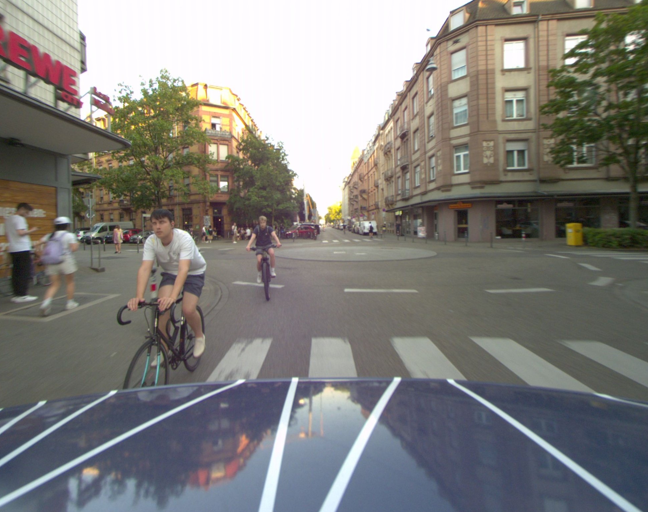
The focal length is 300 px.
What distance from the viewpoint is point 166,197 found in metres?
32.5

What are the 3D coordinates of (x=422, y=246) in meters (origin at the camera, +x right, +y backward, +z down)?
(6.55, -21.31, -0.77)

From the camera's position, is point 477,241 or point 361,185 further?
point 361,185

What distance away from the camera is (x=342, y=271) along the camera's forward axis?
33.7 ft

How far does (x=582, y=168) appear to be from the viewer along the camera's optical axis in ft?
71.9

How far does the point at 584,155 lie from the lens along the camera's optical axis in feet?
64.0

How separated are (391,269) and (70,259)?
8873mm

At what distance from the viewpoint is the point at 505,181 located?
71.8ft

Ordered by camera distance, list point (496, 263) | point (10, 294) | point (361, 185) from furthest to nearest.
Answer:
point (361, 185)
point (496, 263)
point (10, 294)

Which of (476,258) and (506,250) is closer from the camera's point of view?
(476,258)

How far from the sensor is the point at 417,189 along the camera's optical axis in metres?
30.5

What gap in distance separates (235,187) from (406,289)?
3197cm

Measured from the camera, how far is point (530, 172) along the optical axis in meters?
21.9

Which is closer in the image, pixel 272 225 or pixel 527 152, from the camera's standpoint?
pixel 527 152

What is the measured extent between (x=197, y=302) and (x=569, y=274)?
36.3 feet

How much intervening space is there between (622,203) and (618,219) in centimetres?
126

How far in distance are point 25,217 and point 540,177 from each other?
26.7 meters

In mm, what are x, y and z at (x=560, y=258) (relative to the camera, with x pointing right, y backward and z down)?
(9777, -13758, 8)

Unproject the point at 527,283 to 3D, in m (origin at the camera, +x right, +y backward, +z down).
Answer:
(5.21, -8.54, 0.67)

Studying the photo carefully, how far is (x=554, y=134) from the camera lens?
18574 mm

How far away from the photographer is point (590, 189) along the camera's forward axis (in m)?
22.0

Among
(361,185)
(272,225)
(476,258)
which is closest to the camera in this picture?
(476,258)

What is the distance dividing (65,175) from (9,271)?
3.34 m
